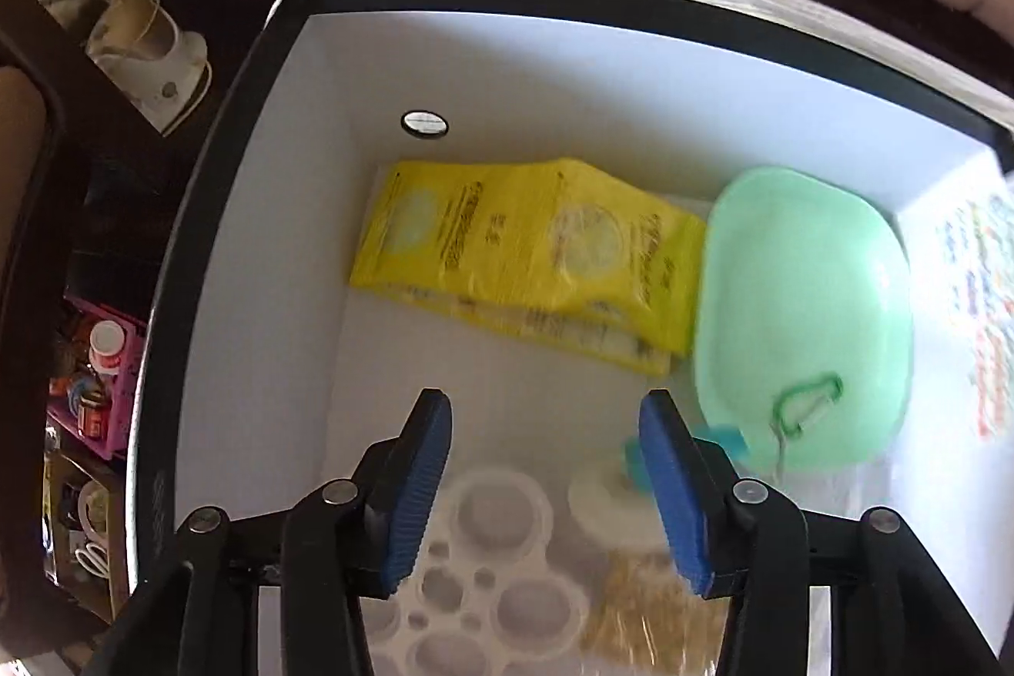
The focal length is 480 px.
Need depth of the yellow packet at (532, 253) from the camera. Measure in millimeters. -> I'd say 206 millimeters.
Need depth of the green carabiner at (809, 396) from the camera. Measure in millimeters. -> I'd say 213 millimeters.
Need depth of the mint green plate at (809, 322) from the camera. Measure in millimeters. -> I'd say 224 millimeters.
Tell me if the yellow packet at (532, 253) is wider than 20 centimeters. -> no
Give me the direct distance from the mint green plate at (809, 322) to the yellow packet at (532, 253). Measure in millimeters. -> I'd say 152 millimeters.
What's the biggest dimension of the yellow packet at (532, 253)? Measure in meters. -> Best guess, 0.168 meters.
